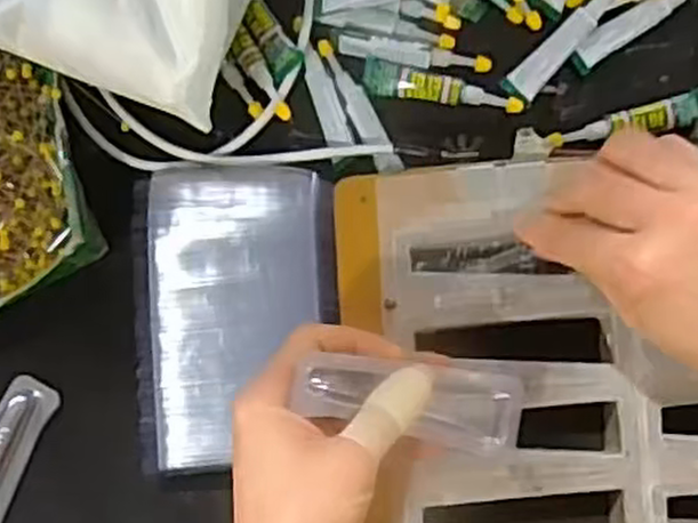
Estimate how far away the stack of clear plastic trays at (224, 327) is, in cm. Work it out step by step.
Edge pixels: (214, 168), (224, 471)
True size ≈ 15.6 cm
Size in pixels = √((224 - 214)² + (471 - 168)²) = 303 px
Focal length ≈ 860 px
Distance = focal length · true size / size in pixels = 860 · 15.6 / 303 = 44.3 cm
